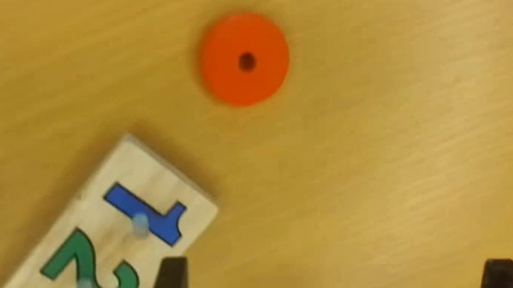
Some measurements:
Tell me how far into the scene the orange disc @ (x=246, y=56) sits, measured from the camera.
Roughly 22.6 centimetres.
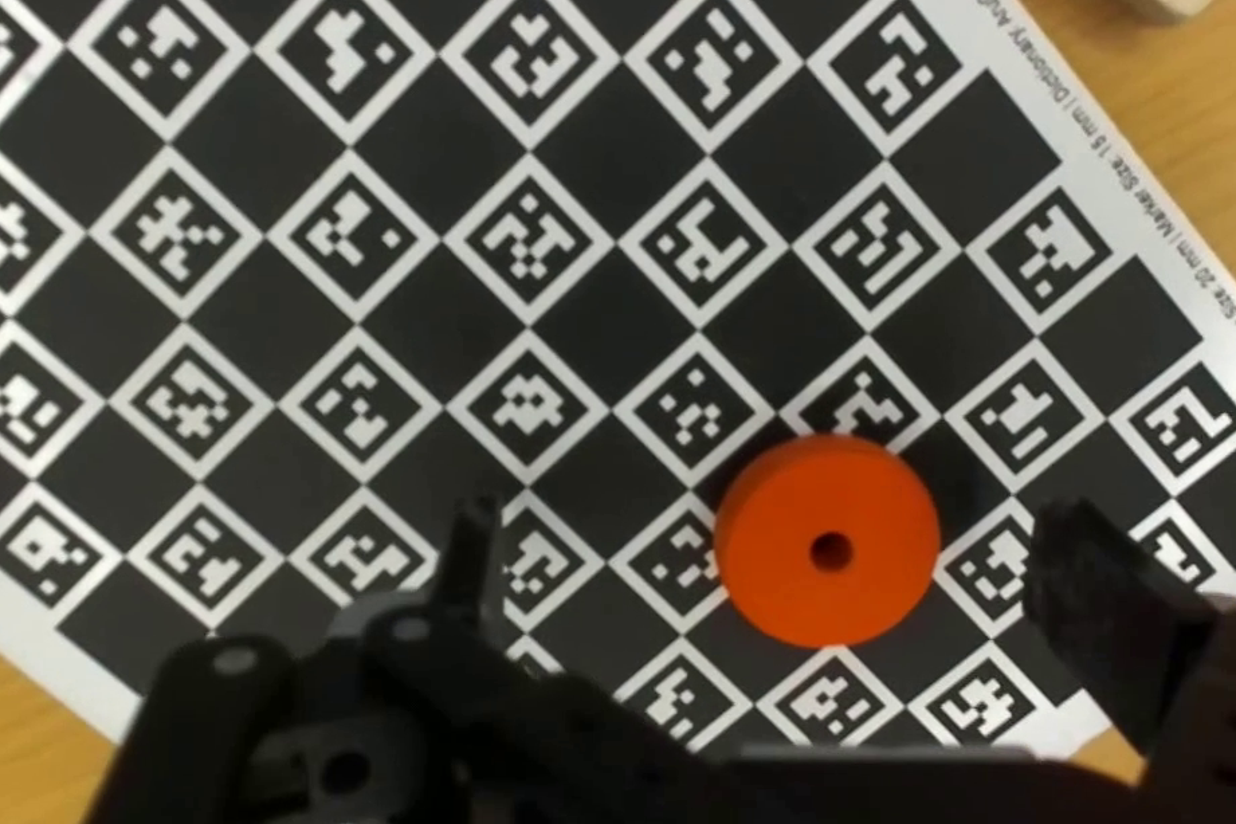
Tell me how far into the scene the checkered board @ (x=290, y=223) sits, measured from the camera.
Roughly 15.8 centimetres.
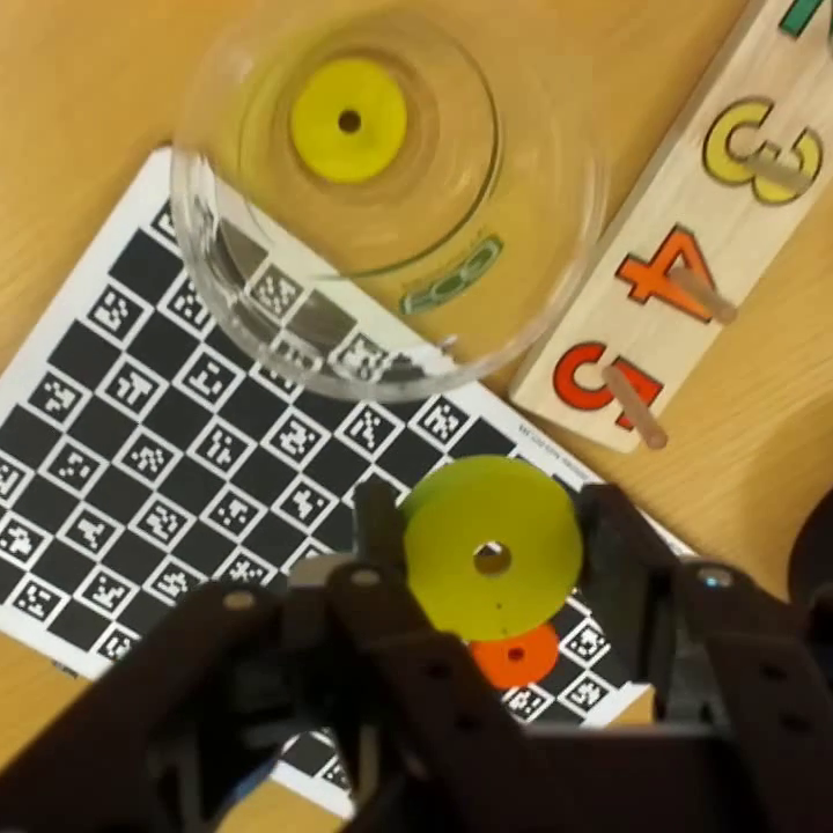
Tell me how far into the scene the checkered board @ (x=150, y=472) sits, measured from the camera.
Roughly 32.4 centimetres.
